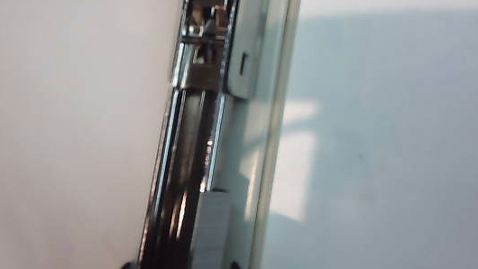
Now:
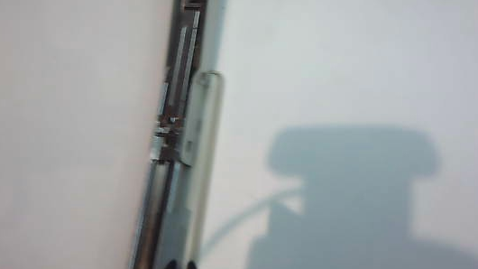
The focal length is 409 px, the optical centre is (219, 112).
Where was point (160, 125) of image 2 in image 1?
[187, 21]
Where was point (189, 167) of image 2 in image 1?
[245, 100]
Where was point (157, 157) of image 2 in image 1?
[185, 83]
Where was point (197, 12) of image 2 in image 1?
out of view
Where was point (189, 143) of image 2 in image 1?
[244, 57]
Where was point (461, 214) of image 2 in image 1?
out of view
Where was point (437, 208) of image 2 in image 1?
out of view
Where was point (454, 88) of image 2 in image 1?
out of view
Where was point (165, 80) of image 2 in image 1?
out of view
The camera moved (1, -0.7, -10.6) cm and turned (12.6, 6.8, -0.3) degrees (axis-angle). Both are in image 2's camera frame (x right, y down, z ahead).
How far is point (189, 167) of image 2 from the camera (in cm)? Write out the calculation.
In image 1: (245, 100)
Lens distortion: small
With the camera's turn undone = (245, 100) rotated by (-12.6, -6.8, 0.3) degrees = (196, 191)
Disparity in y = 191 - 167 = 24 px
Pixels from centre = 191 - 112 = 79 px
Depth = (focal length * move down - pixels from centre * move ahead) / disparity = (409 * (-0.7) - 79 * (-10.6)) / 24 = (-286.3 - (-837.4)) / 24 = 551.1 / 24 = 23.0 cm
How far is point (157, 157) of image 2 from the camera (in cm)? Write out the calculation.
In image 1: (185, 83)
Lens distortion: small
With the camera's turn undone = (185, 83) rotated by (-12.6, -6.8, 0.3) degrees = (135, 174)
Disparity in x = 135 - 157 = -22 px
Pixels from centre = 135 - 219 = -84 px
Depth = (focal length * move right - pixels from centre * move ahead) / disparity = (409 * 1 - (-84) * (-10.6)) / (-22) = (409 - 890.4) / (-22) = -481.4 / (-22) = 21.9 cm
